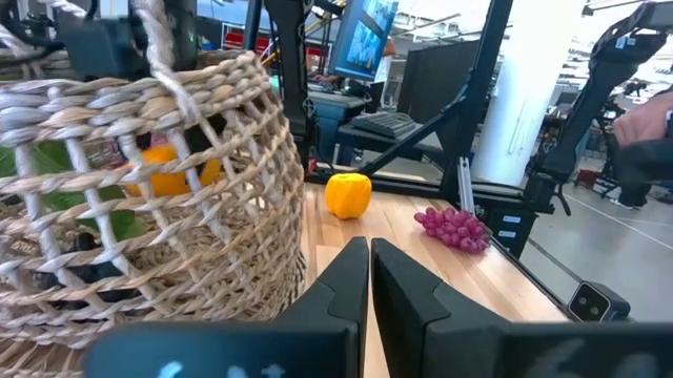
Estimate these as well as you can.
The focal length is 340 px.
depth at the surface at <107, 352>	0.035 m
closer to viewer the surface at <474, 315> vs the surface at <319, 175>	the surface at <474, 315>
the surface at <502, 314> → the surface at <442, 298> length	0.338 m
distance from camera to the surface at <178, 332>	0.034 m
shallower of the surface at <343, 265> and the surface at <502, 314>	the surface at <343, 265>
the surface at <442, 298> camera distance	0.066 m
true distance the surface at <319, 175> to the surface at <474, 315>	0.599 m
